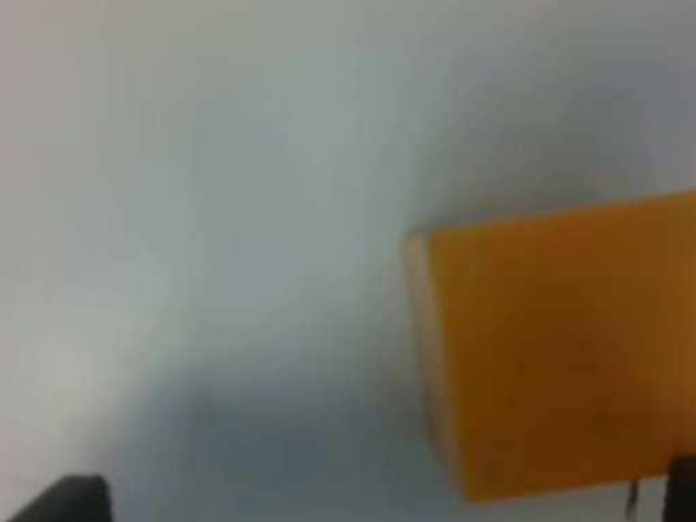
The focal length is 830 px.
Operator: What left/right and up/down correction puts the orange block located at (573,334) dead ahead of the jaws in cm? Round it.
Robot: 3cm right, 2cm up.
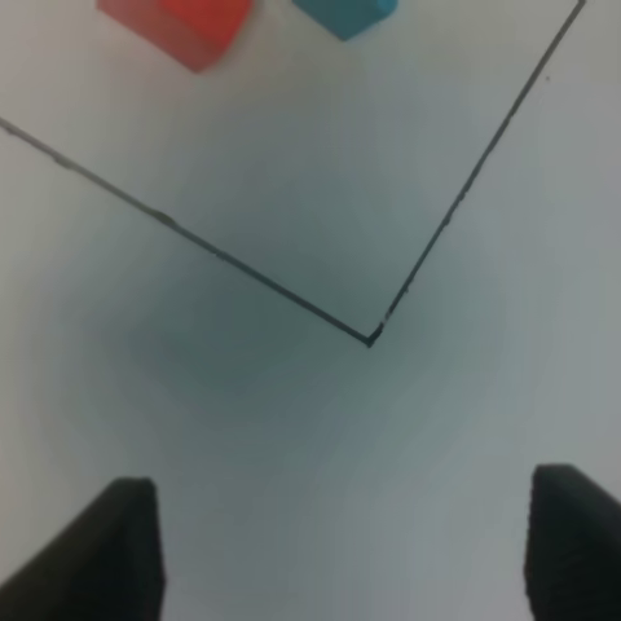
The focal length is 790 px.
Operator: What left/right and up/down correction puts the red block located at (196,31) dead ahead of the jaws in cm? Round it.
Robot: 3cm left, 6cm up.
